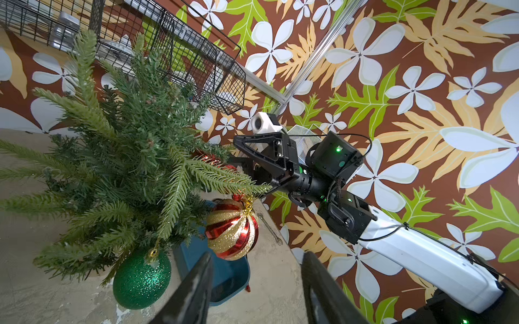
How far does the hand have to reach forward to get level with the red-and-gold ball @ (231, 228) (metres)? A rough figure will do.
~0.10 m.
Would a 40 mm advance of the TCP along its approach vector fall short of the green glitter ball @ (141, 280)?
Yes.
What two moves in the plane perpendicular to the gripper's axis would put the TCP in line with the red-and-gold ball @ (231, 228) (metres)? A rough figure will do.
Left: 0.03 m / down: 0.08 m.
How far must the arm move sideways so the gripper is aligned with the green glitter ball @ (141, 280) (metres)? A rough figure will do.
Left: 0.12 m.
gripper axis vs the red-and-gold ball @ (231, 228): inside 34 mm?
No.
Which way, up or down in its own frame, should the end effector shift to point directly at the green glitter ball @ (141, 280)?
Down.
